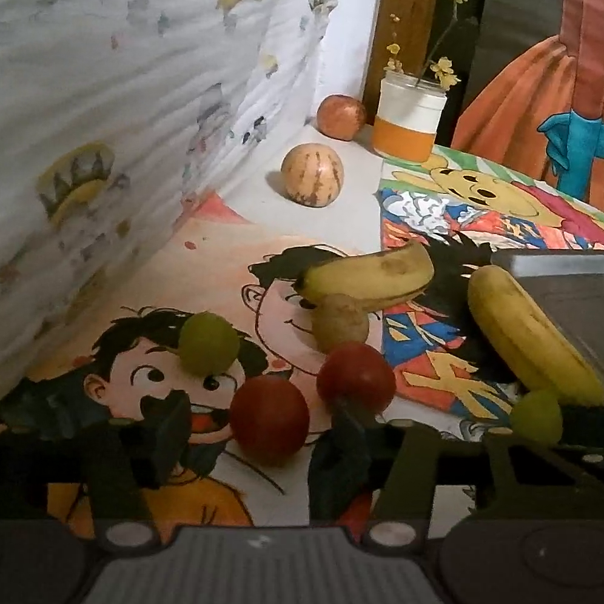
- From the camera's view, is the claim 'the green grape near column 208, row 343 is not right of the red apple near column 340, row 116' mistaken?
(A) no
(B) yes
- (A) no
- Is the list [the striped melon near column 312, row 175, the green grape near column 208, row 343] already sorted by image x from smallest to largest, with x growing rightward?
(A) yes
(B) no
- (B) no
